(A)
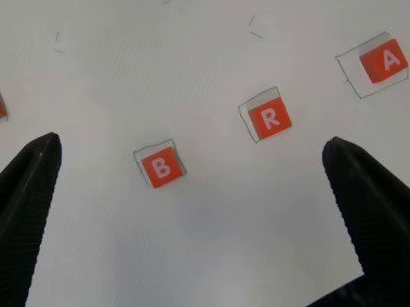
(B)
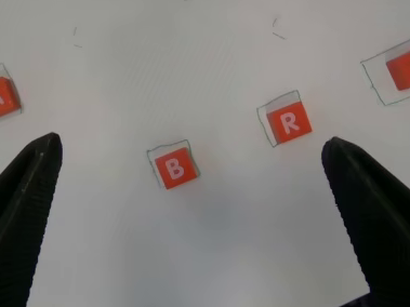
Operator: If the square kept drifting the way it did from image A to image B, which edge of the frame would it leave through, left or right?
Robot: right
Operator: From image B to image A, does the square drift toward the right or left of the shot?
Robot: left
